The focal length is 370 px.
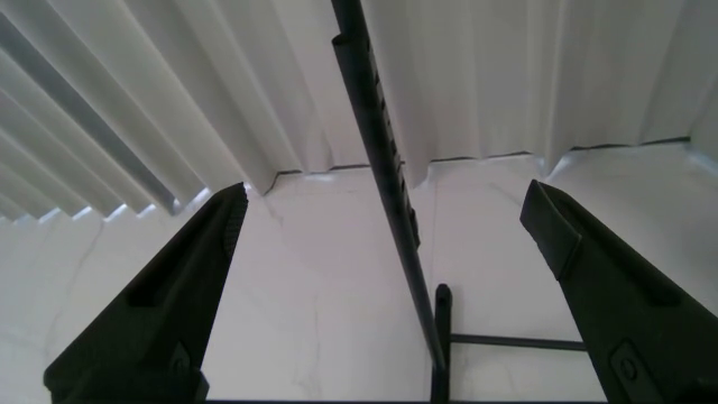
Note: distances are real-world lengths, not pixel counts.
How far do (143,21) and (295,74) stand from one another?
400 mm

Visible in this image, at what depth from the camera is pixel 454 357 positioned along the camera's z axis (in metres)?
0.790

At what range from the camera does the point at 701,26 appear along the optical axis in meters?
0.816

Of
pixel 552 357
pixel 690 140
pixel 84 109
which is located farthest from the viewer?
pixel 84 109

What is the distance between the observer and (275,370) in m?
0.875

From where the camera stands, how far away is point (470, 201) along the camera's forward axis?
1052 millimetres

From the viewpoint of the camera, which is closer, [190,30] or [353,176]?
[190,30]

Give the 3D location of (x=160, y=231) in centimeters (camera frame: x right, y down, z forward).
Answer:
(-72.1, 10.1, 133.4)

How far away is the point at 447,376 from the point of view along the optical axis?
748mm

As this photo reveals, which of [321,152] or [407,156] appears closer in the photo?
[407,156]

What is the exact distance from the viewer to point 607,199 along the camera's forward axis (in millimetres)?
936

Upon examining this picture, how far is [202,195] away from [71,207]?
2.233ft

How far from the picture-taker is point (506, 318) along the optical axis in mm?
813

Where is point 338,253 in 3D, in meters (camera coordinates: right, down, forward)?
(-0.052, 0.142, 1.056)

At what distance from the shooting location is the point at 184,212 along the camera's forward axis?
1.362m

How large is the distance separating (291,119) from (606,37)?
0.883 metres

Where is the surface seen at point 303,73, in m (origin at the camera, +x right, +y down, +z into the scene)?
(-0.154, -0.382, 1.060)

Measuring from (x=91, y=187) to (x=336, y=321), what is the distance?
1185 mm

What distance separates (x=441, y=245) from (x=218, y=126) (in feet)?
2.466

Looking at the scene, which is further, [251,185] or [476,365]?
[251,185]

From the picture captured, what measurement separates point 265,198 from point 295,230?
8.62 inches

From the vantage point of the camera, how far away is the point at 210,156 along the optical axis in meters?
1.232

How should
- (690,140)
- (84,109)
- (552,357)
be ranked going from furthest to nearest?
1. (84,109)
2. (690,140)
3. (552,357)
